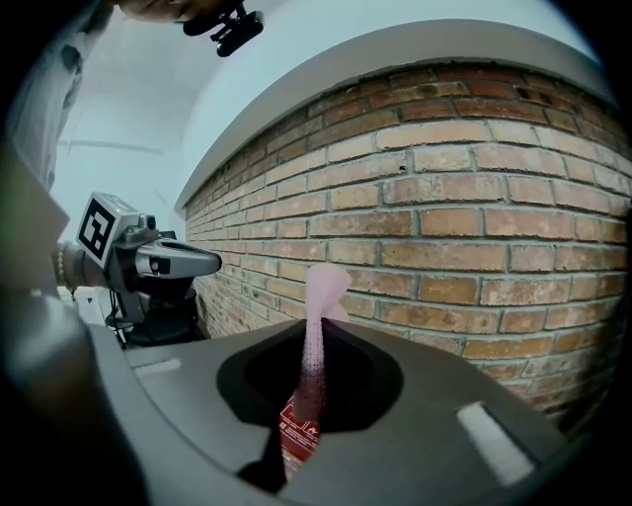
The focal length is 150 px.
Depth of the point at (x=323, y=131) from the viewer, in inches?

13 inches

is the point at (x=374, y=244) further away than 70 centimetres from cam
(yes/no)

no

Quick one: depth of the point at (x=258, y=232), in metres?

0.50 metres

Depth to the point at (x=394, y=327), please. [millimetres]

265 millimetres

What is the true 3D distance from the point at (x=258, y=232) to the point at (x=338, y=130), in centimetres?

39 centimetres

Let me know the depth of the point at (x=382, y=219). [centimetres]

27 centimetres

